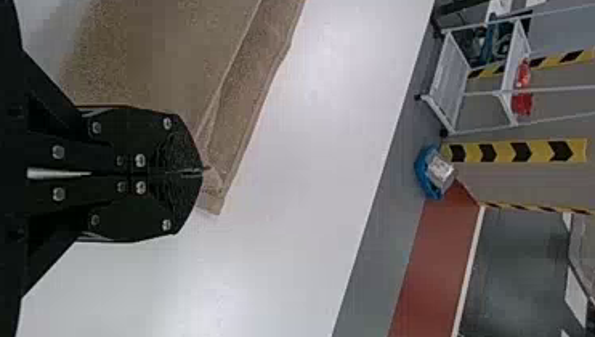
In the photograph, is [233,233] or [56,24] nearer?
[56,24]

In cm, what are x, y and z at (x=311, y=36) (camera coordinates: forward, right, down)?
(42.4, 1.8, -16.1)

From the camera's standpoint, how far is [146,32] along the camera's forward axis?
269 mm

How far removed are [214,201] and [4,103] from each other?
234 millimetres

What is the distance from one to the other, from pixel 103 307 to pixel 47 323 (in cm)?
3.5

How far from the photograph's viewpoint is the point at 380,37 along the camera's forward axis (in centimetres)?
51.3

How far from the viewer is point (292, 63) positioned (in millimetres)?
404

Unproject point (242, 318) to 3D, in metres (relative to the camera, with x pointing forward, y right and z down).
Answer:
(0.362, -0.056, 0.155)

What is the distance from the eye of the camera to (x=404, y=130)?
201.7 cm

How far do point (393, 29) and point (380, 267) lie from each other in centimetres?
157.0

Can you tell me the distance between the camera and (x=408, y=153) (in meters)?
2.037

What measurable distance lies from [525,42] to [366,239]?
151.7cm

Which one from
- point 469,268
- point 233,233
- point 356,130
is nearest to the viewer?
point 233,233

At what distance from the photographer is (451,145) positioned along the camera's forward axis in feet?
7.327

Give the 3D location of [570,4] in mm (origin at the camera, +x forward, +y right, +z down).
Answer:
(2146, 1769, -1069)

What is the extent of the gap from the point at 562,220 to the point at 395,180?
4.394 metres

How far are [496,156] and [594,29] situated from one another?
93.1cm

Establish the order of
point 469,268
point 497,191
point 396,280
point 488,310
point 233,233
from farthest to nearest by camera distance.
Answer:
point 488,310 > point 469,268 > point 497,191 > point 396,280 > point 233,233

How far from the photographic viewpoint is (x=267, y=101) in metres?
0.380

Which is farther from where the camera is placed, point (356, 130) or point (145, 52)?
point (356, 130)

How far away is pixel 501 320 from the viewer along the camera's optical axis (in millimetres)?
3140

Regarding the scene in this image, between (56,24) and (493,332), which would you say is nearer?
(56,24)

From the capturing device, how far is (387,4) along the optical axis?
0.525 metres
